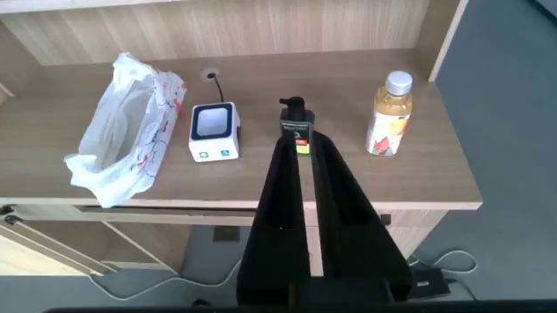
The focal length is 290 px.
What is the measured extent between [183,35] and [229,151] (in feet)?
1.149

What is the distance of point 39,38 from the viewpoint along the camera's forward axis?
0.733 metres

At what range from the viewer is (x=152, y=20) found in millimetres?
670

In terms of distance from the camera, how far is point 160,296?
1.022m

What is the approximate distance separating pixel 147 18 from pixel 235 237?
0.797 metres

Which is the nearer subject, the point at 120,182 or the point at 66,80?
the point at 120,182

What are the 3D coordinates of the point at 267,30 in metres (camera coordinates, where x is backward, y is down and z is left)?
(-0.687, -0.305, 0.027)

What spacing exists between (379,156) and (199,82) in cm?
46.6

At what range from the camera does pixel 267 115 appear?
0.644 metres

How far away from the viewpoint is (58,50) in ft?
2.492

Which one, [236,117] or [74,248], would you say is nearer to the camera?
[236,117]

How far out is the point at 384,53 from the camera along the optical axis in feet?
2.419

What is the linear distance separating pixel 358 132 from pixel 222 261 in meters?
0.755

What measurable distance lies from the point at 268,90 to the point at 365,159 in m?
0.287

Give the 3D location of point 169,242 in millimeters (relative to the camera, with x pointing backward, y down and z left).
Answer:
(-1115, 334, 424)

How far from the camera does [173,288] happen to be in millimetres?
1035

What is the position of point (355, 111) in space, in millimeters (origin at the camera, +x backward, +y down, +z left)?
(-633, -101, -171)

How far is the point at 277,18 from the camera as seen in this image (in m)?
0.661

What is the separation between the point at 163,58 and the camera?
0.764 m

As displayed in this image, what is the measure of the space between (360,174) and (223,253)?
741 millimetres

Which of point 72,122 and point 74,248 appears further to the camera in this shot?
point 74,248
